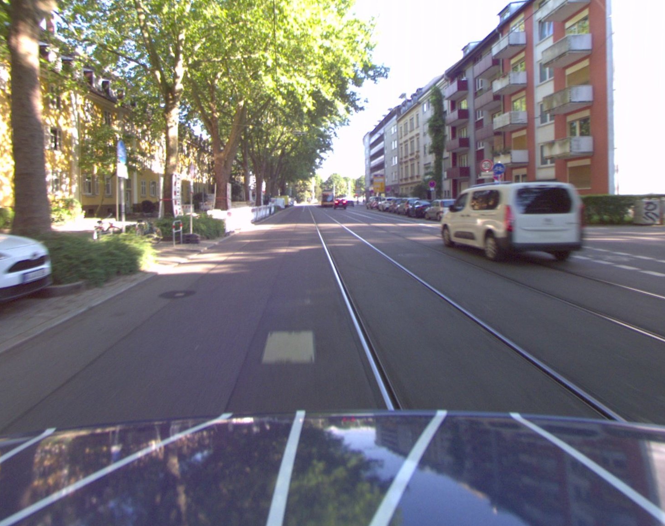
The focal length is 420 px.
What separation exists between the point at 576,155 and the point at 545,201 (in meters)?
17.7

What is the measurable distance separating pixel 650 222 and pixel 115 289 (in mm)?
21177

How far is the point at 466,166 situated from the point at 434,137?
8128 mm

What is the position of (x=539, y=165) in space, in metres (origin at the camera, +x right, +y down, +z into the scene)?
(13.83, -6.68, 28.64)

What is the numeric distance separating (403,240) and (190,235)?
318 inches

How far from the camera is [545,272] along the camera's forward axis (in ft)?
30.3

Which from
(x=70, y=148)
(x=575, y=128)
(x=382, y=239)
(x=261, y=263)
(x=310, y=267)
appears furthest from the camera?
(x=70, y=148)

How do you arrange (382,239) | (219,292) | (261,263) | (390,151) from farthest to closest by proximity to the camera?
1. (390,151)
2. (382,239)
3. (261,263)
4. (219,292)

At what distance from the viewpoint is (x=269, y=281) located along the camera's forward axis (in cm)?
858

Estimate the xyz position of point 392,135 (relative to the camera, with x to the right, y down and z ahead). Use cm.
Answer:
(1055, -2310, 7383)

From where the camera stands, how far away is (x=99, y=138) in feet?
91.4

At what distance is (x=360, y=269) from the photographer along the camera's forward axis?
9.85 m

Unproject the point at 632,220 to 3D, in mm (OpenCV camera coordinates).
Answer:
(13747, -2098, 20314)

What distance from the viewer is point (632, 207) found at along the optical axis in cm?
1953

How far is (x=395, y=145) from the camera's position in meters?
72.1

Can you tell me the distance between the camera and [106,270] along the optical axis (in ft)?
26.4

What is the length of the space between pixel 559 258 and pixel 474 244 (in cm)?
247

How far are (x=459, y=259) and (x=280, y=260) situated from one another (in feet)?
15.3

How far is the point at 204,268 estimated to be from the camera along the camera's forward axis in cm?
1038

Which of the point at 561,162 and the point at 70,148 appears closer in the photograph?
the point at 561,162

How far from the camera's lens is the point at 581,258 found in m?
8.51

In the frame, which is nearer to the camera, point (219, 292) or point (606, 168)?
point (219, 292)

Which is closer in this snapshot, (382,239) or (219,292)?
(219,292)
